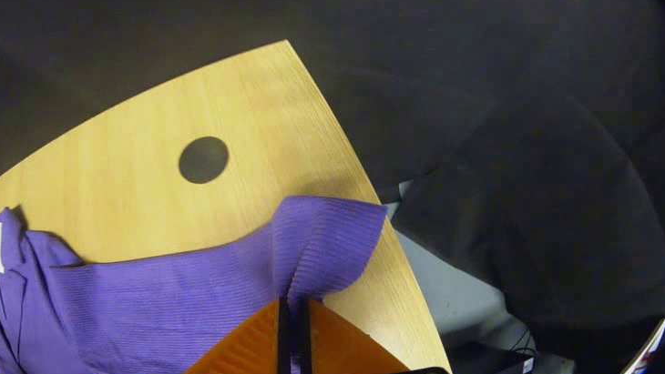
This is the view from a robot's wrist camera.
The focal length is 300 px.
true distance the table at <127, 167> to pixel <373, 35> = 13.7 inches
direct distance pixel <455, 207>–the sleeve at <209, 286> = 26.7 inches
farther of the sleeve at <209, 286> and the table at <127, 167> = the table
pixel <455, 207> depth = 29.2 inches
